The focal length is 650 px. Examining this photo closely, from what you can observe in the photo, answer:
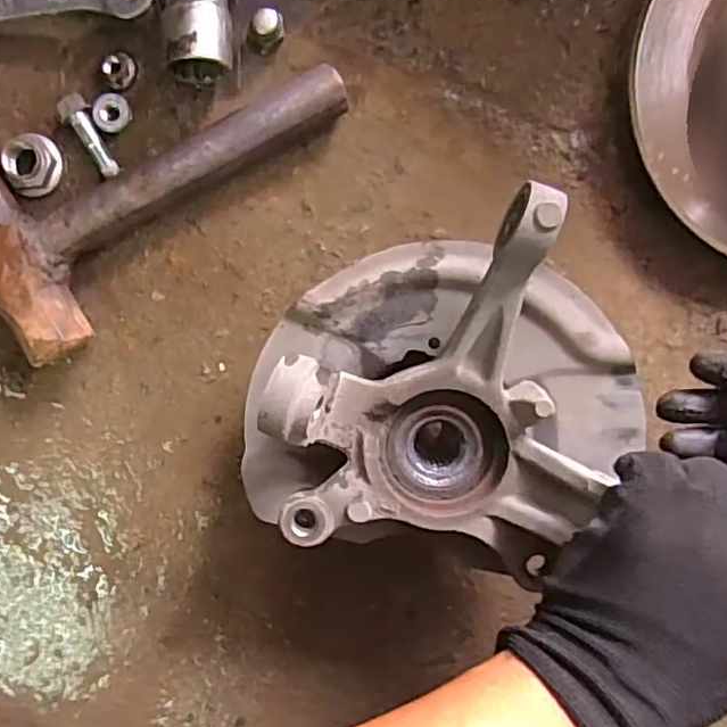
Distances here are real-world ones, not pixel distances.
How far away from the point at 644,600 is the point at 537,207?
16.7 cm

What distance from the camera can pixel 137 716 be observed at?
1.529ft

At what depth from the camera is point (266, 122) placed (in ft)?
1.292

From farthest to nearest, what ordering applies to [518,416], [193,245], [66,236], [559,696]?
[193,245], [66,236], [518,416], [559,696]

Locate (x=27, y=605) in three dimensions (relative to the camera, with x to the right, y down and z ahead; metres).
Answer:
(-0.250, 0.180, 0.452)

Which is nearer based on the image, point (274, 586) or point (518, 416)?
point (518, 416)

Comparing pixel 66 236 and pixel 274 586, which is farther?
pixel 274 586

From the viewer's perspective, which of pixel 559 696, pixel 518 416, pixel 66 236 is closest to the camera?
pixel 559 696

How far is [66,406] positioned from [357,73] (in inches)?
11.91

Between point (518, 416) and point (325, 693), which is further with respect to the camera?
point (325, 693)

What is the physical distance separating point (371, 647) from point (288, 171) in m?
0.340

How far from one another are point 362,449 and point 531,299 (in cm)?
12.4

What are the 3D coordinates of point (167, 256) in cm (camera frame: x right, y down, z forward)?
(-13.5, -7.3, 43.1)

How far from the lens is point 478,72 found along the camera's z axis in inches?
16.84

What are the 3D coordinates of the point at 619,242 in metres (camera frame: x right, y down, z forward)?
(0.165, -0.080, 0.451)

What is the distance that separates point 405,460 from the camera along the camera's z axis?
0.359 m

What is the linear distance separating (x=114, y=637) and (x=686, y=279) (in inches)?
18.44

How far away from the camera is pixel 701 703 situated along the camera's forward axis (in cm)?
26.4

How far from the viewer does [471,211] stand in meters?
0.442

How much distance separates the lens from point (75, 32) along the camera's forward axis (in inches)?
16.10

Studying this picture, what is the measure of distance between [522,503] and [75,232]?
30.6cm

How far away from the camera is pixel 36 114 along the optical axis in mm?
415

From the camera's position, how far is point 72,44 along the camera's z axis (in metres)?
0.411
